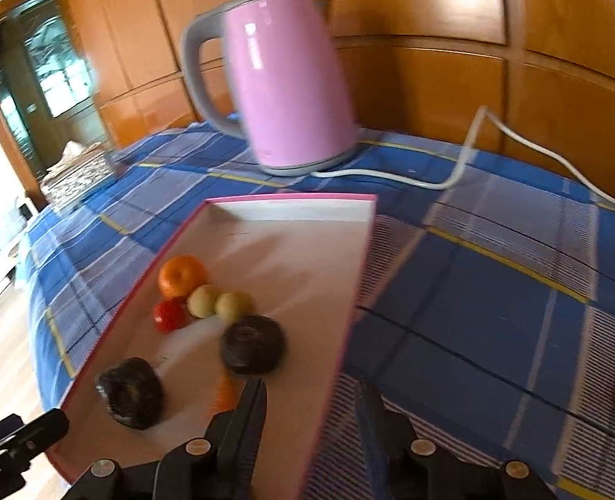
Distance of the surface at (x=309, y=284) from the lens? Report lengths in meters.
0.251m
How far away does the surface at (x=341, y=234) sit from the point where this was shot? Report lengths in meters.
0.290m
How far apart, point to point, are the surface at (x=160, y=72) and the surface at (x=55, y=242)? Report lengths in meters.
0.586m
